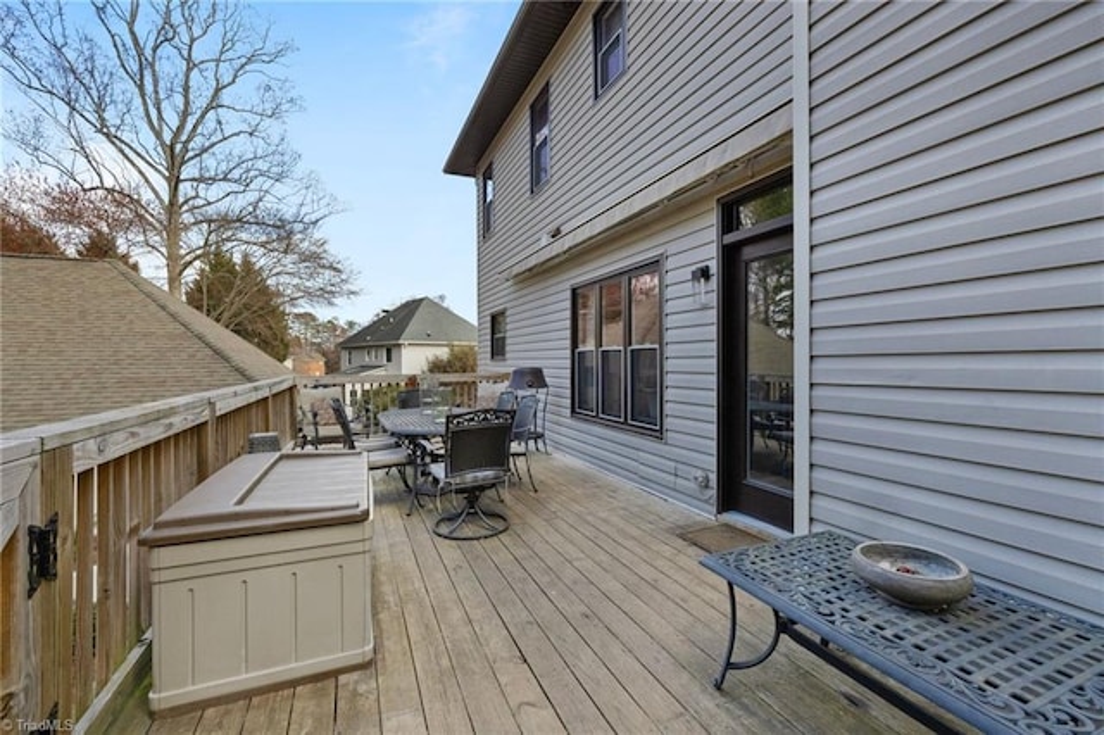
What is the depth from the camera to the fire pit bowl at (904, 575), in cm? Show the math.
Edges: (850, 558), (972, 591)
Physical size parallel to the image plane ≈ 40.9 cm
Apparent size = √((972 - 850)² + (591 - 558)²) = 126 px
Focal length ≈ 500 px
Depth = focal length · physical size / apparent size = 500 · 40.9 / 126 = 162.3 cm
